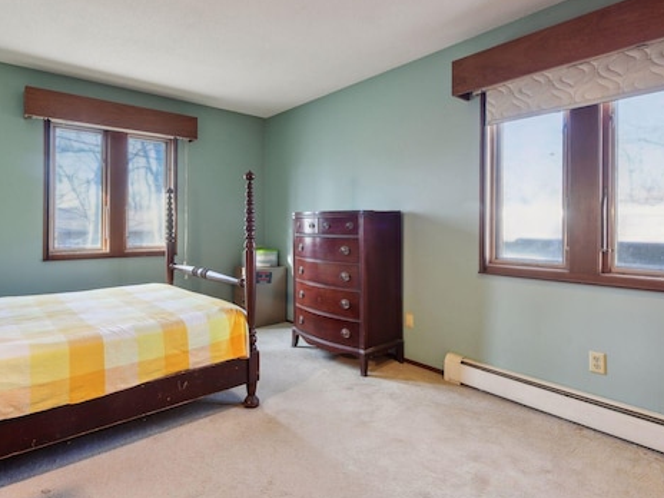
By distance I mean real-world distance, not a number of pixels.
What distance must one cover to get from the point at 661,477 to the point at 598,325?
75 centimetres

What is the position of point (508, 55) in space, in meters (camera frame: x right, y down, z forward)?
(1.07, -1.19, 2.56)

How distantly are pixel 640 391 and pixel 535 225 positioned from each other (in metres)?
1.05

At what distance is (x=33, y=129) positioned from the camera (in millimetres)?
3104

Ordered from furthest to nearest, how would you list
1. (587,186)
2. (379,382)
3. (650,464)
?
(379,382), (587,186), (650,464)

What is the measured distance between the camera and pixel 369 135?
361 centimetres

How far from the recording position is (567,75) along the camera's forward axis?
2.41 metres

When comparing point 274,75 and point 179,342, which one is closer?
point 179,342

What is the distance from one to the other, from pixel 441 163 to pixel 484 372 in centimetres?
151

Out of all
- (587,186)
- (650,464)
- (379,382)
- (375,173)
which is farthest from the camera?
(375,173)

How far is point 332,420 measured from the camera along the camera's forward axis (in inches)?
93.7

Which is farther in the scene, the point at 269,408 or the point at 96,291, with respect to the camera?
the point at 96,291

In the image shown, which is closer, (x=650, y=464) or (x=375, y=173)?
(x=650, y=464)

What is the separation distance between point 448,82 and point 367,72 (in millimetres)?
753

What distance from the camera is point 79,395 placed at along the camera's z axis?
180 centimetres

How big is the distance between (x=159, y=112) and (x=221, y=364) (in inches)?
102

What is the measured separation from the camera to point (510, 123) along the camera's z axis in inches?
112

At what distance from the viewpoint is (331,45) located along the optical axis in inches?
114

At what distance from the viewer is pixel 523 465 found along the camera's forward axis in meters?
2.02

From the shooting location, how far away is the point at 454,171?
9.97 feet

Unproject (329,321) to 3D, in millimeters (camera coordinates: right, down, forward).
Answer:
(-32, 574, 3259)

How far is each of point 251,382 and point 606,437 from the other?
1.96 meters

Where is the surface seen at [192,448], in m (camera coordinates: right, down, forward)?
(-0.71, 1.01, 2.01)
